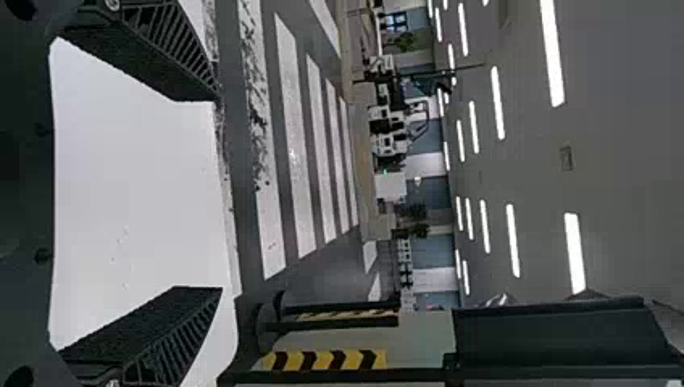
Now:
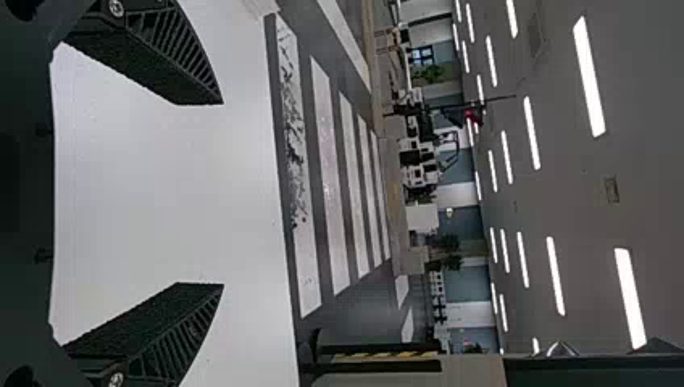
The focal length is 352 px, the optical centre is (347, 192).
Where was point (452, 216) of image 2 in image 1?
[420, 186]
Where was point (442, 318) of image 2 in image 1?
[409, 283]
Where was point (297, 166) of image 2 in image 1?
[260, 129]
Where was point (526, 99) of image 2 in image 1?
[494, 69]
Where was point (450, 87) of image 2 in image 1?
[423, 56]
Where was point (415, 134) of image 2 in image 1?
[385, 103]
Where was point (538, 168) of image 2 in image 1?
[502, 138]
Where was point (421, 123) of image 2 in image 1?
[392, 91]
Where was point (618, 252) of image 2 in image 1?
[567, 217]
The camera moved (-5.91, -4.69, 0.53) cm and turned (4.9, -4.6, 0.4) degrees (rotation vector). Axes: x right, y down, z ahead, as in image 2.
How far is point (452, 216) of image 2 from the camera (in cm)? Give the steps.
Match in image 1: (420, 186)
Lens distortion: small
Without the rotation = (420, 186) rotated by (-4.9, 4.6, -0.4) degrees = (450, 216)
Disparity in x = 450 - 452 = -2 px, too small to triangulate
Depth by eye ≈ 1251.0 cm
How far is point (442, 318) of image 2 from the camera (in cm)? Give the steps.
Match in image 1: (409, 283)
Lens distortion: small
Without the rotation = (409, 283) rotated by (-4.9, 4.6, -0.4) degrees = (441, 317)
Disparity in x = 441 - 442 = -1 px, too small to triangulate
Depth by eye ≈ 1249.1 cm
